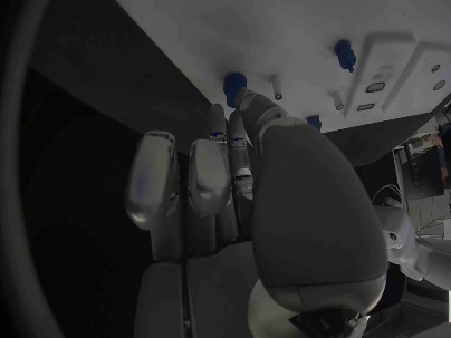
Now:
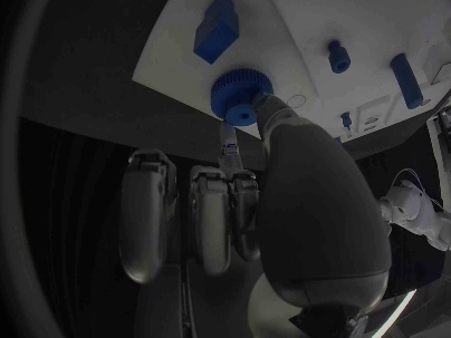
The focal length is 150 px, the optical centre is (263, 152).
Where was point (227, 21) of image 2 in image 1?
moved
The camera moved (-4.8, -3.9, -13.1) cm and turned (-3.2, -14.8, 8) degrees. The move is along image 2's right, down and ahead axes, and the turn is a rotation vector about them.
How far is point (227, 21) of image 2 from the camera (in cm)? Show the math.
In image 1: it moved, so can't triangulate
Depth: about 5.6 cm
